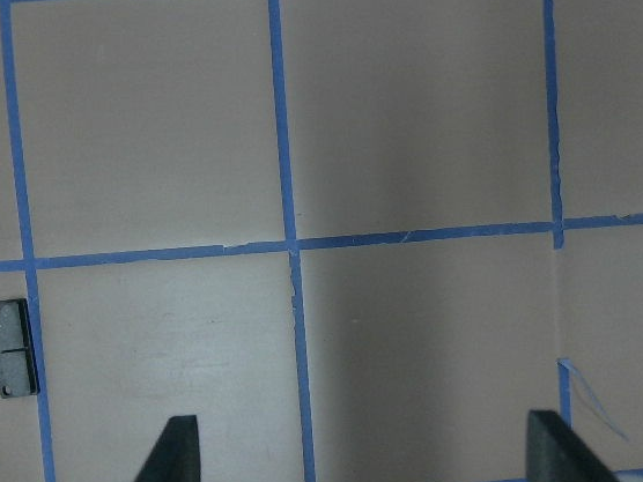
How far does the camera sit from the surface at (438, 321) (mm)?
Around 492 millimeters.
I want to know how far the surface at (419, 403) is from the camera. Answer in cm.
Roughly 49.6 centimeters from the viewpoint.
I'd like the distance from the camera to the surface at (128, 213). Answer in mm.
I'd say 481 millimeters.
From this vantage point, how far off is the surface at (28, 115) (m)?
That's 0.474 meters.
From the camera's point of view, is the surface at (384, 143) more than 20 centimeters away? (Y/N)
Y
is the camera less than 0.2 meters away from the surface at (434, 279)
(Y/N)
N
